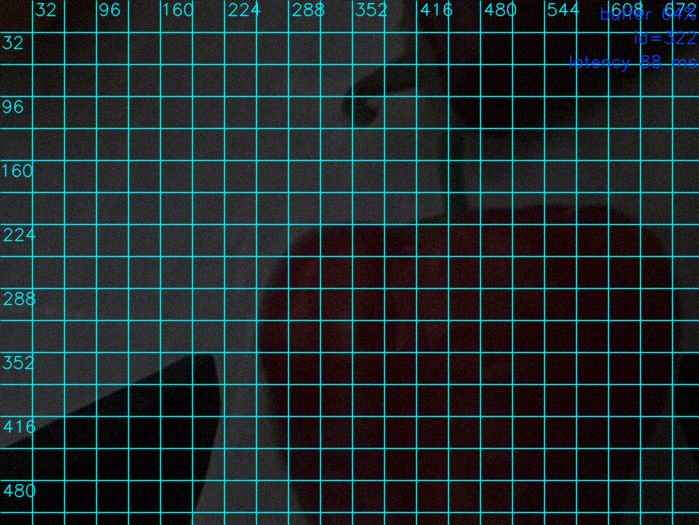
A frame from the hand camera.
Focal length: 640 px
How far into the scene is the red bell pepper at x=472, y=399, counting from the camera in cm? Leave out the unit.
8.7
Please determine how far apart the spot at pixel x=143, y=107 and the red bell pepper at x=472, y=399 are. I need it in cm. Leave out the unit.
12.6
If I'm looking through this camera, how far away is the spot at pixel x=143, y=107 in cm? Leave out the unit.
17.3
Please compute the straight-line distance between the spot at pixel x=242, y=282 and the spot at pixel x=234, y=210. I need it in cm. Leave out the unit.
1.8
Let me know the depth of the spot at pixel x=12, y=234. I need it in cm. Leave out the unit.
18.0
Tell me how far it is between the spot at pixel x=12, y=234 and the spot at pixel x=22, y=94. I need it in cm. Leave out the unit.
3.9
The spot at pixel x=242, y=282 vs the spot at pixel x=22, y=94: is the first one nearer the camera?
yes
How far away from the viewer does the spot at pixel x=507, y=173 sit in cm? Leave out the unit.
14.4
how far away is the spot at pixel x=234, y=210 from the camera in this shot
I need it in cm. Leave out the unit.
16.2
